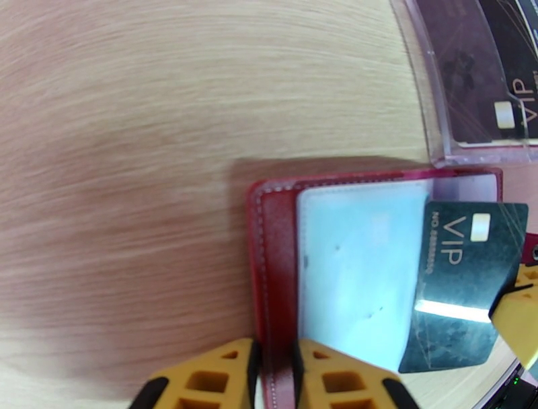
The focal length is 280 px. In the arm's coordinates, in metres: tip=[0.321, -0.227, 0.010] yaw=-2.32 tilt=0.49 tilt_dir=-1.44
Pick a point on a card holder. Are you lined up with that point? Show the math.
Card holder: at (276, 235)
Where the gripper would land: (277, 348)
Error right in the picture ≈ -0.001 m
Error up in the picture ≈ 0.041 m
Picture right, in the arm's axes = (cos(yaw), sin(yaw)) = (cos(-2.32), sin(-2.32)) = (-0.681, -0.732)
Picture up, in the arm's axes = (-sin(yaw), cos(yaw)) = (0.732, -0.681)
Move = error right × picture right + error up × picture up = -0.001 × (-0.681, -0.732) + 0.041 × (0.732, -0.681) = (0.031, -0.027) m
Target = tip + move = (0.321, -0.227) + (0.031, -0.027) = (0.352, -0.254) m
Length of the move = √(0.031² + (-0.027)²) = 0.041 m
Lined up (within 0.02 m)? 0.041 ≥ 0.02, so no
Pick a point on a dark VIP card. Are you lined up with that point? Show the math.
Dark VIP card: at (464, 282)
Where the gripper would land: (277, 348)
Error right in the picture ≈ 0.075 m
Error up in the picture ≈ 0.018 m
Picture right, in the arm's axes = (cos(yaw), sin(yaw)) = (cos(-2.32), sin(-2.32)) = (-0.681, -0.732)
Picture up, in the arm's axes = (-sin(yaw), cos(yaw)) = (0.732, -0.681)
Move = error right × picture right + error up × picture up = 0.075 × (-0.681, -0.732) + 0.018 × (0.732, -0.681) = (-0.038, -0.067) m
Target = tip + move = (0.321, -0.227) + (-0.038, -0.067) = (0.283, -0.294) m
Length of the move = √((-0.038)² + (-0.067)²) = 0.077 m
Lined up (within 0.02 m)? 0.077 ≥ 0.02, so no
